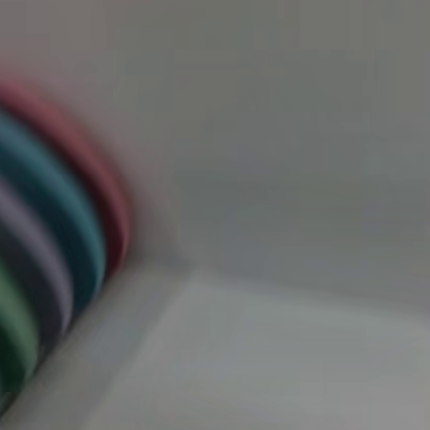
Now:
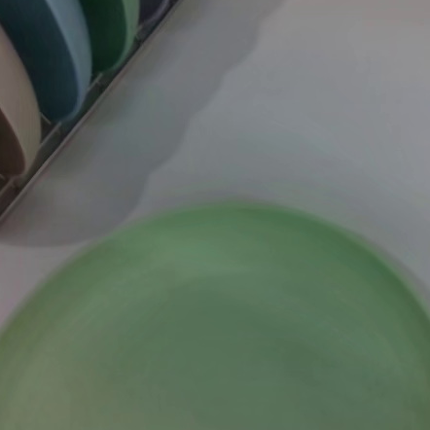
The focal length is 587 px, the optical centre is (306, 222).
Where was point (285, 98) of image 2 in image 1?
[158, 410]
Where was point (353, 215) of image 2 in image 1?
out of view
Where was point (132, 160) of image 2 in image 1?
out of view
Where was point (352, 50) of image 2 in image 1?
[213, 361]
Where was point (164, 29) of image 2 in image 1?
[61, 359]
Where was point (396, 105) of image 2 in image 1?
[247, 406]
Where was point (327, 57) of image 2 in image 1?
[193, 370]
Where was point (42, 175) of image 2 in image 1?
out of view
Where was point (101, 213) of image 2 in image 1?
out of view
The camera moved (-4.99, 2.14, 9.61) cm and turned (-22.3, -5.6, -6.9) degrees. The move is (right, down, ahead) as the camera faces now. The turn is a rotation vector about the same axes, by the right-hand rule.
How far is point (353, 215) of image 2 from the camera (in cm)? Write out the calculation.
Match in image 1: out of view, so can't triangulate
Depth ≈ 27.3 cm
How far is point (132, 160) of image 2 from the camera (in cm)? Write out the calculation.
Match in image 1: out of view, so can't triangulate
Depth ≈ 30.7 cm
